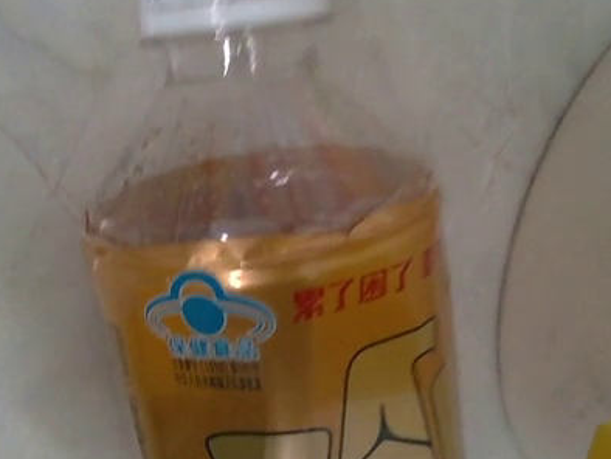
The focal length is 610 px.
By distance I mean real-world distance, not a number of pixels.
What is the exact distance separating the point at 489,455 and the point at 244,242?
0.566 feet

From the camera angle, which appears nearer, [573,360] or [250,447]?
[250,447]

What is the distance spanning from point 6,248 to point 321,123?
0.255ft

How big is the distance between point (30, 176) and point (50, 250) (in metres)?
0.017

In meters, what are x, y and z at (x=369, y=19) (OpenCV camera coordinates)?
(0.016, -0.051, 0.149)

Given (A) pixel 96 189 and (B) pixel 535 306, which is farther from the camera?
(B) pixel 535 306

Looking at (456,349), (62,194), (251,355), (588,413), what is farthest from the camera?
(456,349)

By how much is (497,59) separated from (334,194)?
0.336ft

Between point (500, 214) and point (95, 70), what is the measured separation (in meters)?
0.125

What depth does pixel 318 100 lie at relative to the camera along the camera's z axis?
0.148 meters

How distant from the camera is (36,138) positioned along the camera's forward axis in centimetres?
12.0

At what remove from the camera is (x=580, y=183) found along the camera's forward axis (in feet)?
0.575

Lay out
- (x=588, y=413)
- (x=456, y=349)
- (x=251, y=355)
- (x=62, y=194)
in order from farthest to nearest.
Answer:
1. (x=456, y=349)
2. (x=588, y=413)
3. (x=62, y=194)
4. (x=251, y=355)

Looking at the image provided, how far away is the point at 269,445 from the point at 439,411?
3.1cm

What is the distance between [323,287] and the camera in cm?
8.4

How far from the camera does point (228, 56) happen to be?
11.0 cm

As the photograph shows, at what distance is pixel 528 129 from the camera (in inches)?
7.25

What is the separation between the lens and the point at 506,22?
0.169 m

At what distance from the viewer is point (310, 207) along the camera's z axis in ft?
0.291

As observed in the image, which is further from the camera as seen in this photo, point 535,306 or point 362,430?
point 535,306

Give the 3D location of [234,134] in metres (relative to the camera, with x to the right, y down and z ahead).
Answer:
(-0.013, -0.017, 0.108)

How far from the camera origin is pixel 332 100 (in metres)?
0.150

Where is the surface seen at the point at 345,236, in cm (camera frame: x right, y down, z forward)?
(0.5, 0.1, 8.5)
